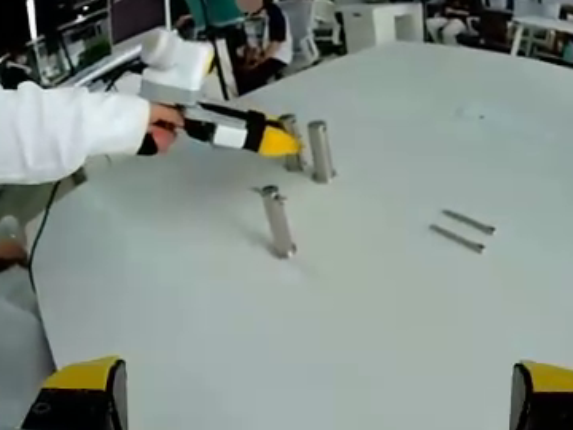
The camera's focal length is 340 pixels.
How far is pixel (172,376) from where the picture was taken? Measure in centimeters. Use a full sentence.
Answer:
From the lens, pixel (172,376) is about 20 cm away.
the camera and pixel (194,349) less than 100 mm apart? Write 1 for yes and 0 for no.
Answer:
0
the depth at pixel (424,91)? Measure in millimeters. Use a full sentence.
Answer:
The camera sees pixel (424,91) at a depth of 553 mm.
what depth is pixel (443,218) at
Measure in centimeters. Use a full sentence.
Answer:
The z-distance from the camera to pixel (443,218) is 28 cm.
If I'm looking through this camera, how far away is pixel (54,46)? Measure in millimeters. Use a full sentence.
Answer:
From the viewpoint of this photo, pixel (54,46) is 3574 mm away.
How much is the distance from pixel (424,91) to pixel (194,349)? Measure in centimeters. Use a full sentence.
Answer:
From pixel (424,91) to pixel (194,349) it is 56 cm.
